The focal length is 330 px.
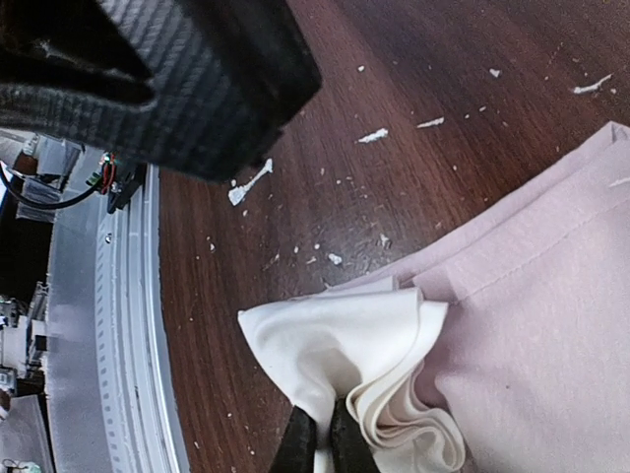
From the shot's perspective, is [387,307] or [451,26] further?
[451,26]

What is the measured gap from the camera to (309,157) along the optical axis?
0.14 m

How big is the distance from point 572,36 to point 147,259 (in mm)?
259

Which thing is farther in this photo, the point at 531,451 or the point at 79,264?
the point at 79,264

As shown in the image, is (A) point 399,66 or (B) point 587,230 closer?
(B) point 587,230

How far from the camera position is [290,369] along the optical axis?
9.0cm

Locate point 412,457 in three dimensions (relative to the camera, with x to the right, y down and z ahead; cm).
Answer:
(2.6, 6.3, 7.7)

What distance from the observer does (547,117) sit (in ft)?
0.26

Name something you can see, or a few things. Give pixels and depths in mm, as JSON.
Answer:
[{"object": "waistband", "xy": [335, 340], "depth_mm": 89}]

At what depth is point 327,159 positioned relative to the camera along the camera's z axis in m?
0.13

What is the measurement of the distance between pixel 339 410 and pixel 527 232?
7.0 cm

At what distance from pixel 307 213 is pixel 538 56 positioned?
0.337ft

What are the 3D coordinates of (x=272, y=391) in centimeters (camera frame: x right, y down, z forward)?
(-1.8, 6.1, 12.0)

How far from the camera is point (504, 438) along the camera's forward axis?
69 mm

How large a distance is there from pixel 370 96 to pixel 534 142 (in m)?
0.07

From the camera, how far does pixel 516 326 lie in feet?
0.25

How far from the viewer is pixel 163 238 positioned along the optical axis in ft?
0.67

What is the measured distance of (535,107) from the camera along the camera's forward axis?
0.08m
